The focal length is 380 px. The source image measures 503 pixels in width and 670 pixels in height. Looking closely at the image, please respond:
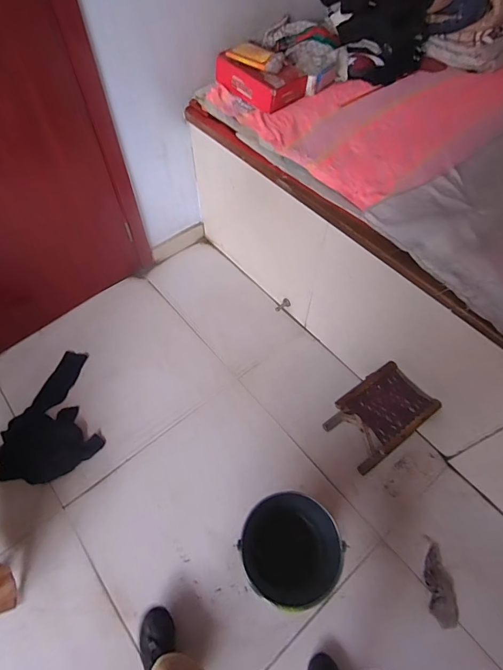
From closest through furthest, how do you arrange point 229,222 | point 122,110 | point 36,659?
1. point 36,659
2. point 122,110
3. point 229,222

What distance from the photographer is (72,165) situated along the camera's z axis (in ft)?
4.652

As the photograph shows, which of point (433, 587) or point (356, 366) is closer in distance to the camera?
point (433, 587)

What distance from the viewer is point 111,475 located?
1396 millimetres

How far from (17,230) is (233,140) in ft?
2.892

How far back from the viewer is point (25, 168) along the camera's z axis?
52.28 inches

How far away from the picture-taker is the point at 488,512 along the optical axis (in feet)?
4.408

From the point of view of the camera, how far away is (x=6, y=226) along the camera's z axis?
4.603 ft

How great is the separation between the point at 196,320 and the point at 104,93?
35.77 inches

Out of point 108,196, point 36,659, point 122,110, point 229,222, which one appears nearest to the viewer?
point 36,659

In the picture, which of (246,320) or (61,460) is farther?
(246,320)

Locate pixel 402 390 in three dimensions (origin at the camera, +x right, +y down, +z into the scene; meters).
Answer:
(0.525, 0.194, 1.326)

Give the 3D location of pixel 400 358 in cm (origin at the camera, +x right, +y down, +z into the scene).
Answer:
(52.8, 8.2, 135.0)

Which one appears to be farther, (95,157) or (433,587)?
(95,157)

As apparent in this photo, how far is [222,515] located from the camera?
1354 millimetres

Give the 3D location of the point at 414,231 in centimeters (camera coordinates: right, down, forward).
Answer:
(46.9, -29.9, 109.7)

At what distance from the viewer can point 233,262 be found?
192.8 centimetres

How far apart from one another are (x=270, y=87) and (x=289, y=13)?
44.3 centimetres

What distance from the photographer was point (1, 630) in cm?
116.2

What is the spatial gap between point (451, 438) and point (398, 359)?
34.1 centimetres

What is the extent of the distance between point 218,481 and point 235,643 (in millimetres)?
474

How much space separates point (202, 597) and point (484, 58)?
2389mm

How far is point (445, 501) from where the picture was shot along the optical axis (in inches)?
54.44
